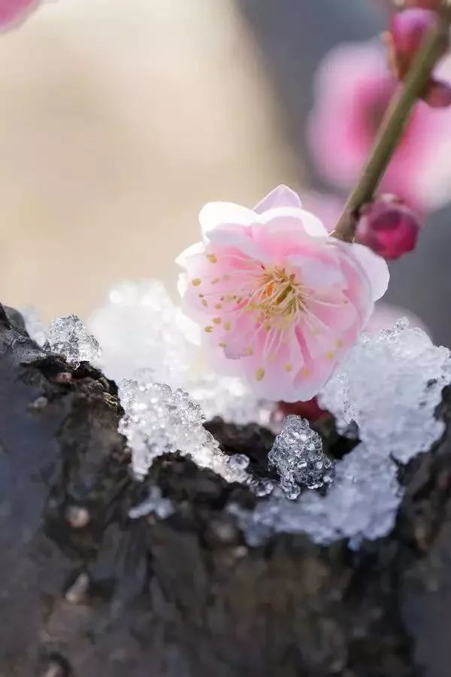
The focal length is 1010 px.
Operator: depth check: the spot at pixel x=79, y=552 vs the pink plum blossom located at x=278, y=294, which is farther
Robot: The more distant is the pink plum blossom located at x=278, y=294.
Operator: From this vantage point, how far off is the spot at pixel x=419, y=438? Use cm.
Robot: About 10.8 centimeters from the camera.
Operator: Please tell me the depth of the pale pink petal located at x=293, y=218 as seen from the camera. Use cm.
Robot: Somewhere near 11.7 centimeters.
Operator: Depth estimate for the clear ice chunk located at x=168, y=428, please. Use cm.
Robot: I'd say 11.2 centimeters.
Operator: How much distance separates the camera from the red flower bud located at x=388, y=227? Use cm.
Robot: Maybe 12.1 centimeters.
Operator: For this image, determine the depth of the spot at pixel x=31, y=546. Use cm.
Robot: About 10.4 centimeters.
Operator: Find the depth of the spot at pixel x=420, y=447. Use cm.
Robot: Estimated at 10.7 centimeters.
